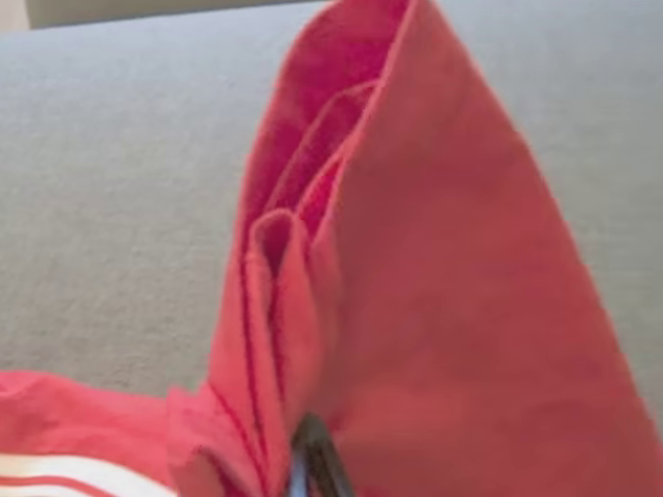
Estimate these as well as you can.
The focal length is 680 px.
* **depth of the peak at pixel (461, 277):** 12.6cm.
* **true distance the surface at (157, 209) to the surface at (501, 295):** 20.8cm.
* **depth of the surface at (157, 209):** 30.5cm.
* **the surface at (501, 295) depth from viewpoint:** 13.0cm.
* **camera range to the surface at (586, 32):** 34.5cm.
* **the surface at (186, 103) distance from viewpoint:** 35.2cm.
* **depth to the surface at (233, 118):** 33.6cm.
